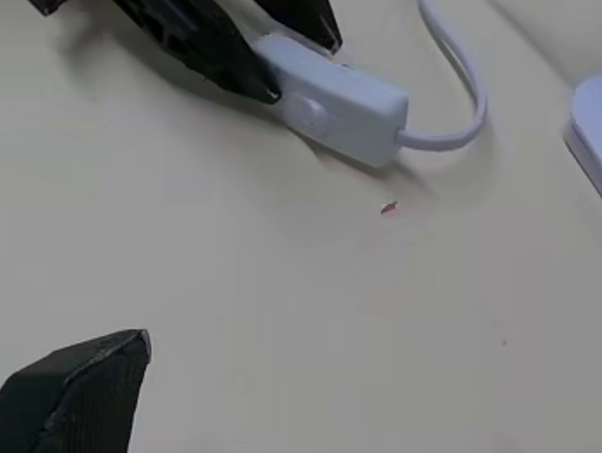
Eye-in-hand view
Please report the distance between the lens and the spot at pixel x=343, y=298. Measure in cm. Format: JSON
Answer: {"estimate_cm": 20.7}
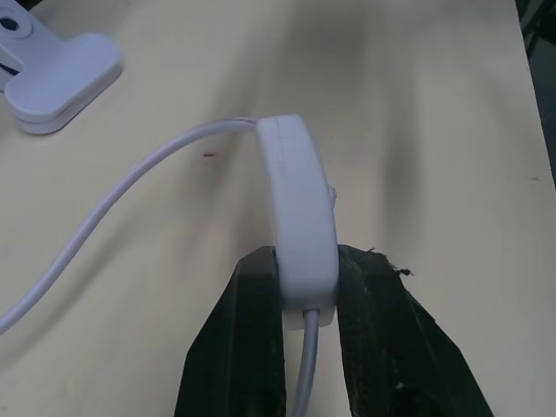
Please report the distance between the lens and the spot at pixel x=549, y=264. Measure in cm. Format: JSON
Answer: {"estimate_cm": 17.6}
